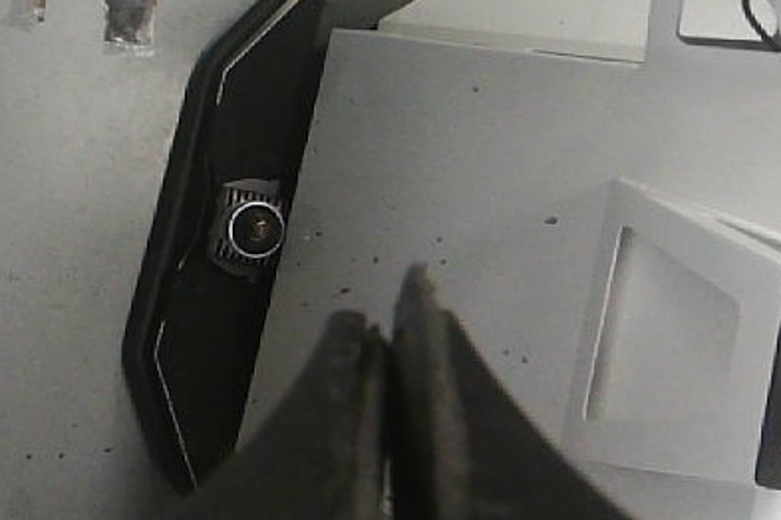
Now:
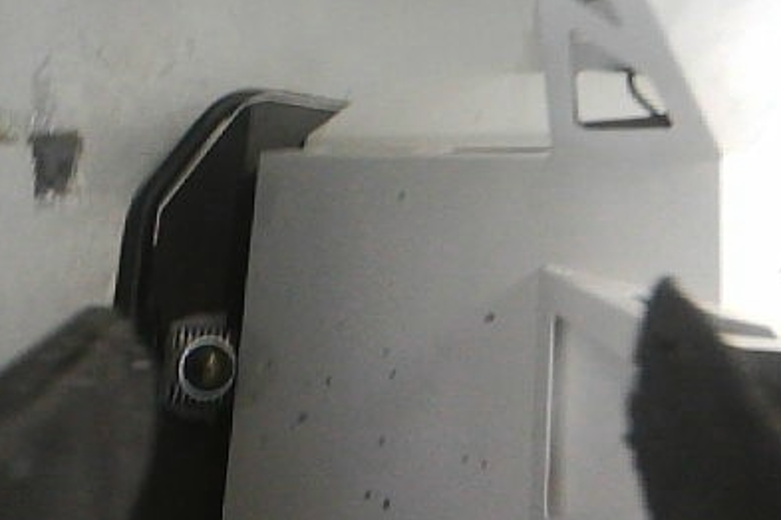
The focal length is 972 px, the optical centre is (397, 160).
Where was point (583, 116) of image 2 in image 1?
[685, 31]
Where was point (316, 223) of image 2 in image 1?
[383, 105]
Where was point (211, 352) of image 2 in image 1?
[262, 215]
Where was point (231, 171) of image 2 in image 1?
[300, 44]
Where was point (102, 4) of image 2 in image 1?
out of view
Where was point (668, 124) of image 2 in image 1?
[780, 50]
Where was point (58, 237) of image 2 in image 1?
[122, 84]
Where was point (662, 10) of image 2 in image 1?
out of view
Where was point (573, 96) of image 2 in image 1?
[679, 8]
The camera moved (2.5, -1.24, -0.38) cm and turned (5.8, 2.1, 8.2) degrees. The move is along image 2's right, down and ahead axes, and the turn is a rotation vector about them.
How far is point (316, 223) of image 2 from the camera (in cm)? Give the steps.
Match in image 1: (383, 105)
Lens distortion: small
With the camera's turn undone = (383, 105) rotated by (-5.8, -2.1, -8.2) degrees = (347, 208)
Disparity in x = 347 − 316 = 31 px
Pixels from centre = 347 − 397 = -50 px
Depth = (focal length × move right − pixels from centre × move ahead) ÷ disparity = (972 × 2.5 − (-50) × (-0.38)) ÷ 31 = (2430 − 19) ÷ 31 = 2411 ÷ 31 = 77.8 cm
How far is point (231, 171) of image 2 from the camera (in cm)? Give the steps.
Match in image 1: (300, 44)
Lens distortion: small
With the camera's turn undone = (300, 44) rotated by (-5.8, -2.1, -8.2) degrees = (256, 160)
Disparity in x = 256 − 231 = 25 px
Pixels from centre = 256 − 397 = -141 px
Depth = (focal length × move right − pixels from centre × move ahead) ÷ disparity = (972 × 2.5 − (-141) × (-0.38)) ÷ 25 = (2430 − 53.58) ÷ 25 = 2376.42 ÷ 25 = 95.1 cm
